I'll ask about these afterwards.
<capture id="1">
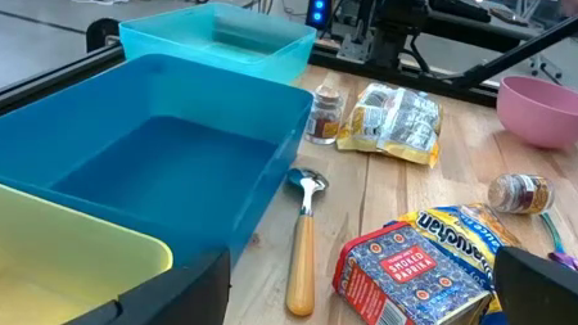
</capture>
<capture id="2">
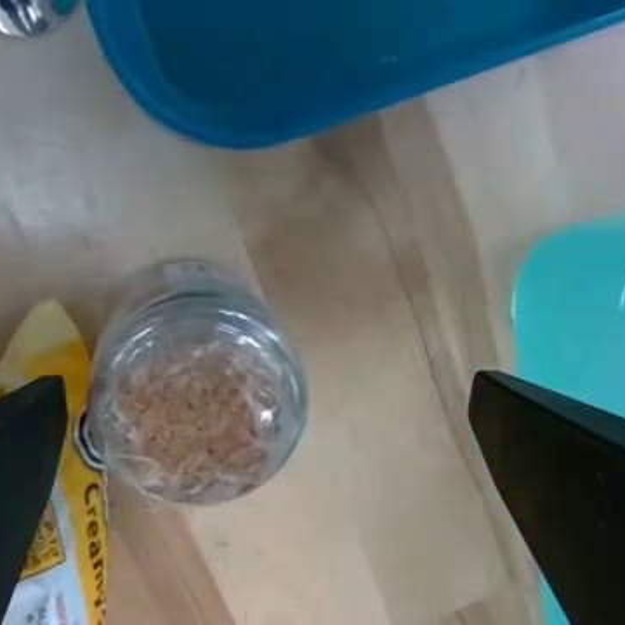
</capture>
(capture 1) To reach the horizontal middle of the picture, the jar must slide left.
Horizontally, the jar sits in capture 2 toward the left.
